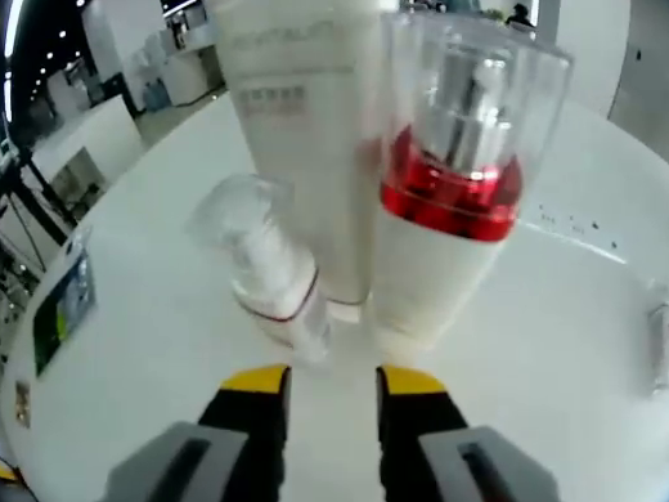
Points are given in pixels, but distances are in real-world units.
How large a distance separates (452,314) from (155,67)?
13.941 feet

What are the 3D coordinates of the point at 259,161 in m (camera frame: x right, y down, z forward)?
(-0.025, -0.030, 0.085)

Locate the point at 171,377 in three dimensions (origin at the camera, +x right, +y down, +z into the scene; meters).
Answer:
(-0.117, 0.092, 0.153)

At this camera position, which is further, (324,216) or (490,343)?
(490,343)

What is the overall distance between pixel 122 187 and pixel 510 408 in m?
0.53

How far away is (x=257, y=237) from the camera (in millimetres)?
75

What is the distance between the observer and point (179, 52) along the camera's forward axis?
219.4 centimetres

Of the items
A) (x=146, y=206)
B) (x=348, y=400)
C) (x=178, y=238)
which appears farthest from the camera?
(x=146, y=206)

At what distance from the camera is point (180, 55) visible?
2.24 metres

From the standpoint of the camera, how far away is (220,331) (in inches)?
6.88

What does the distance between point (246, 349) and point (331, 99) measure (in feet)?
0.52

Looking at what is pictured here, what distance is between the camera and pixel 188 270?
21.0cm

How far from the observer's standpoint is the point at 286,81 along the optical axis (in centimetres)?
6.0

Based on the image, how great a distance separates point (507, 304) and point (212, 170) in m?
0.34

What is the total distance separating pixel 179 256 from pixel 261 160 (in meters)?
0.18

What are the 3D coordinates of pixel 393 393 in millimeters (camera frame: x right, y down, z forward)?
(22, 54, 91)

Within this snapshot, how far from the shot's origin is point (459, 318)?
16.5cm

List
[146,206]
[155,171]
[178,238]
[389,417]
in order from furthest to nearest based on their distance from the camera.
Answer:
1. [155,171]
2. [146,206]
3. [178,238]
4. [389,417]

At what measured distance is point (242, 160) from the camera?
0.30 m

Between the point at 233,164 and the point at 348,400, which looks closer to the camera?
the point at 348,400

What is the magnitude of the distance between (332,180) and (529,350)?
0.17m

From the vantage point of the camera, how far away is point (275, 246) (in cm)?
8.2

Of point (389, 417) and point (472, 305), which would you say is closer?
point (389, 417)
